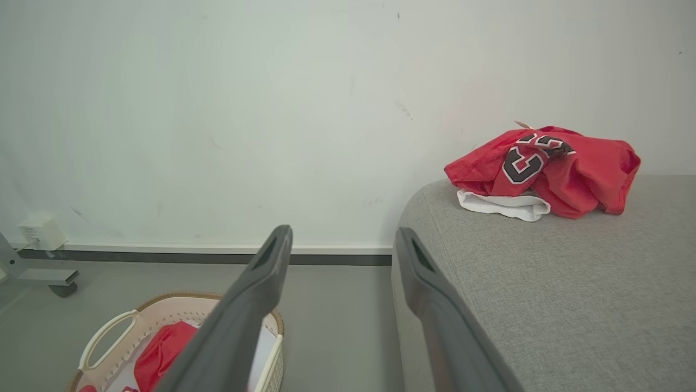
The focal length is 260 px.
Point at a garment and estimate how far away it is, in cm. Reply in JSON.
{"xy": [578, 169], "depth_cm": 27.2}
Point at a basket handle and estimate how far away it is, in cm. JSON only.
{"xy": [131, 313], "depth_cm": 46.9}
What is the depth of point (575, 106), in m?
0.522
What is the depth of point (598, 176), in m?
0.275
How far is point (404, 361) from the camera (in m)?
0.402
